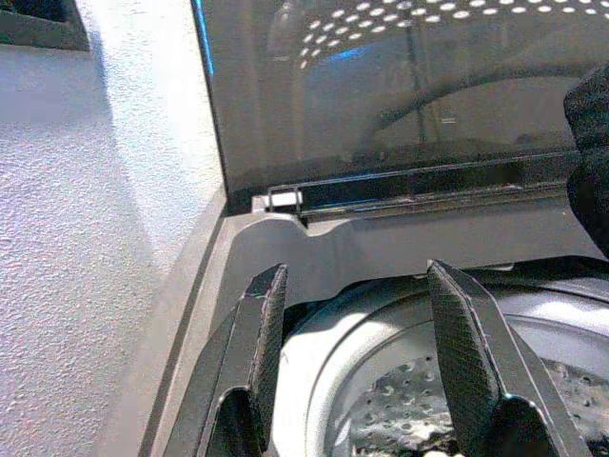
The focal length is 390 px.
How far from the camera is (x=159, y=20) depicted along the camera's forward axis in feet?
1.58

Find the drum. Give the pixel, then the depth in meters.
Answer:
(401, 401), 0.487 meters

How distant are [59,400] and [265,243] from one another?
0.739 ft

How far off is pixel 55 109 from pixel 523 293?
1.774 feet

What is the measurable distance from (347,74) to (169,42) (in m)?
0.27

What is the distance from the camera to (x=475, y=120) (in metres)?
0.38

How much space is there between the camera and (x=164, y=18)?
0.48m

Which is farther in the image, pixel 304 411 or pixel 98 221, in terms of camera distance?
pixel 98 221

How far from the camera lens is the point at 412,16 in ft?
1.11

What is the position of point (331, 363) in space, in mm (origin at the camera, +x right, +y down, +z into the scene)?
(26, 139, 394)

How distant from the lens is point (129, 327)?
1.567ft

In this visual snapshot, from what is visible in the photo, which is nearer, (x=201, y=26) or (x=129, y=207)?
(x=201, y=26)

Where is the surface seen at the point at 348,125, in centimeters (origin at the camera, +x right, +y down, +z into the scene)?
(4.1, -9.7, 37.5)

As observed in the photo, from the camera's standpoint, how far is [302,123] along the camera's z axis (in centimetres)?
37.0

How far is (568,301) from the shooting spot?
0.43 metres

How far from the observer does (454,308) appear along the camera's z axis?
8.7cm

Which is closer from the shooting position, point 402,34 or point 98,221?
point 402,34

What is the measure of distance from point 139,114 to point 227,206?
24.9cm
